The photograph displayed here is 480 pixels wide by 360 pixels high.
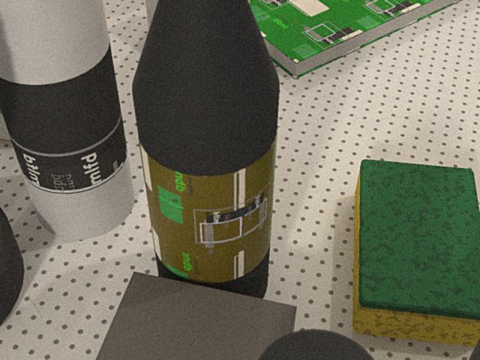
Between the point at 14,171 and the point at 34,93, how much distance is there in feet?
0.432

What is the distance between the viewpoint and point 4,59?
0.993 feet

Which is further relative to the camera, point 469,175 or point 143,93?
point 469,175

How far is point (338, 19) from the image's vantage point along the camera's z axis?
52.1 centimetres

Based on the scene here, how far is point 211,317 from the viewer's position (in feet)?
1.011

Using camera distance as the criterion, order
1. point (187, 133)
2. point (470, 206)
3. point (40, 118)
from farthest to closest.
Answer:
point (470, 206)
point (40, 118)
point (187, 133)

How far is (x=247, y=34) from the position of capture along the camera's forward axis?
0.809 feet

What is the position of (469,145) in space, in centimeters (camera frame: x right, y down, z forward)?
(15.2, -2.3, 45.0)

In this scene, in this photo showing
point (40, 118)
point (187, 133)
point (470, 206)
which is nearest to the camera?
point (187, 133)

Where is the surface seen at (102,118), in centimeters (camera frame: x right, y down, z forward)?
(-6.9, -3.1, 34.2)

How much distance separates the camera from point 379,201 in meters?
0.374

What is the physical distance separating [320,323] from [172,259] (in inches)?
3.56

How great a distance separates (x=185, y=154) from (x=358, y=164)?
7.82 inches

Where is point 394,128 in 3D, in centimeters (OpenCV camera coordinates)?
(10.5, -3.5, 46.1)

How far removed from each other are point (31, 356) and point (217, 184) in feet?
0.483

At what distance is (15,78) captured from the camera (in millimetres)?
309

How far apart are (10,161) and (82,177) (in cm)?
10.2

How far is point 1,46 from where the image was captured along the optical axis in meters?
0.297

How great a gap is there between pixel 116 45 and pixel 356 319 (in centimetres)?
29.4

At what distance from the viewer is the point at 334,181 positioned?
16.82 inches

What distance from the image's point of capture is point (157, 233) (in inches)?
12.61

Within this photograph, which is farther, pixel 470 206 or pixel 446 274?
pixel 470 206

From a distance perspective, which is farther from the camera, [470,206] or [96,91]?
[470,206]
